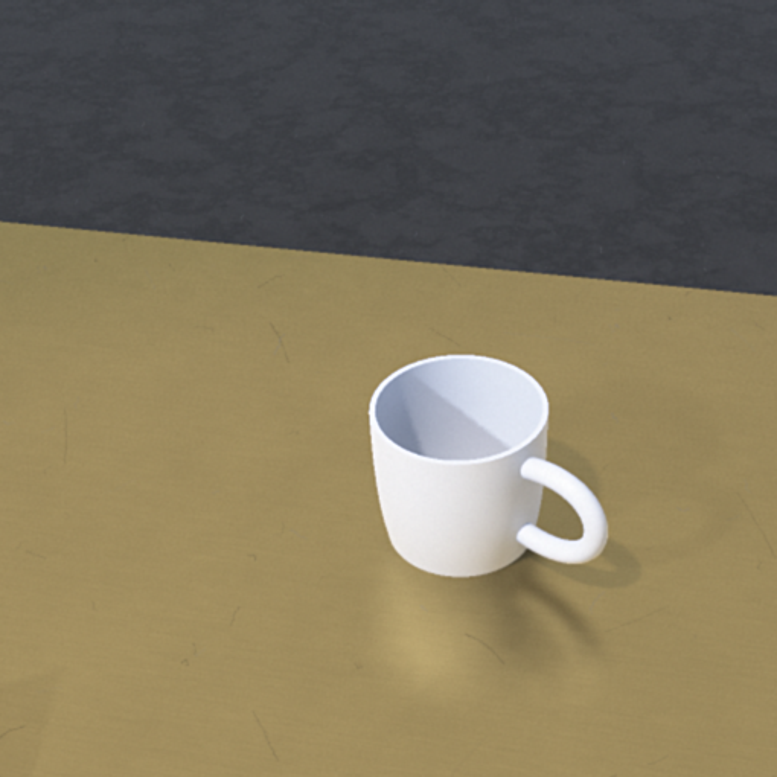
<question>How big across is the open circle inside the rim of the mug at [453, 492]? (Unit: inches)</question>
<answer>2.9 in</answer>
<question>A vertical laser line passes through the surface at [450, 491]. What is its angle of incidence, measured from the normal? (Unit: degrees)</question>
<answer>89 deg</answer>
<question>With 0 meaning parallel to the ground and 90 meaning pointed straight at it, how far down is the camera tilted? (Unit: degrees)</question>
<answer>37 deg</answer>
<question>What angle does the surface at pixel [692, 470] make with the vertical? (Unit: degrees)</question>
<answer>90 deg</answer>
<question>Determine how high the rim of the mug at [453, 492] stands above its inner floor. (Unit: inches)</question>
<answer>2.6 in</answer>
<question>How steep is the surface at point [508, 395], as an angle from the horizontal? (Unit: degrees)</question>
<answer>89 deg</answer>
